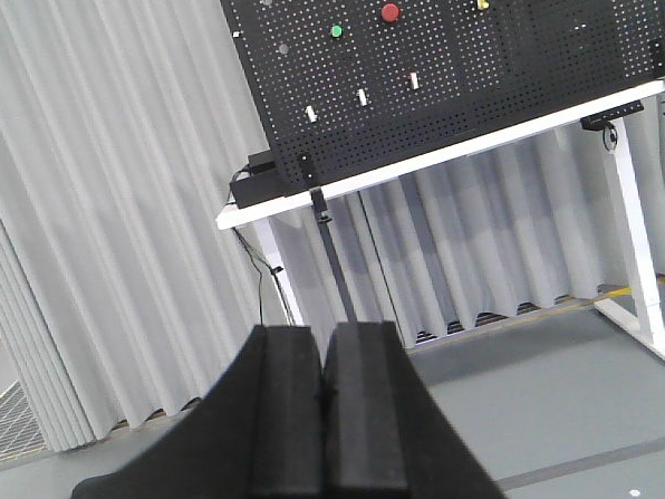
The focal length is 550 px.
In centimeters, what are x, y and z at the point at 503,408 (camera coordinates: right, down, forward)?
(51.3, 47.4, 170.0)

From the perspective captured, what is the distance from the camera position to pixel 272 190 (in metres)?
1.351

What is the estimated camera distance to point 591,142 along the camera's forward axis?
1.992 meters

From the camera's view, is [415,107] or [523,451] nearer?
[415,107]

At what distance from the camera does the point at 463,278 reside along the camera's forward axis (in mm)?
2134

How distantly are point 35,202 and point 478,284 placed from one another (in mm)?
1680

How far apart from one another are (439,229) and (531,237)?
35.2cm

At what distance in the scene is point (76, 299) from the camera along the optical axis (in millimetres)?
2066

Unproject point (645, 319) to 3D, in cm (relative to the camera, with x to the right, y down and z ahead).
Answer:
(97.2, 21.7, 175.6)

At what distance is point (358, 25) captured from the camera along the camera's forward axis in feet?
4.020

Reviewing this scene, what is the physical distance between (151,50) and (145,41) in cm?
3.7

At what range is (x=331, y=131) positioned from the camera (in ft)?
4.227

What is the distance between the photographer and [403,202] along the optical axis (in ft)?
6.655

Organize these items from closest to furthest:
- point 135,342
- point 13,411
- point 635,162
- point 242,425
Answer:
point 242,425
point 635,162
point 135,342
point 13,411

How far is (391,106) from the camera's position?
1280mm

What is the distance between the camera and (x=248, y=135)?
6.475ft

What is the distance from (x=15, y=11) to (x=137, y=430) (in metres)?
1.587

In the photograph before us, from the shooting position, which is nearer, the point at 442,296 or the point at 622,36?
the point at 622,36

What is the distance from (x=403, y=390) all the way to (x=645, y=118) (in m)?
2.204

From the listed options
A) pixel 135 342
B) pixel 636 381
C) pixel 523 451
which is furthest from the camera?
pixel 135 342

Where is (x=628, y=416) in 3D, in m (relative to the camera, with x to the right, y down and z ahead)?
(0.780, 0.440, 1.501)

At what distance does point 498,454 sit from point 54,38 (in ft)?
6.331

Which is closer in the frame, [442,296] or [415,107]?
[415,107]
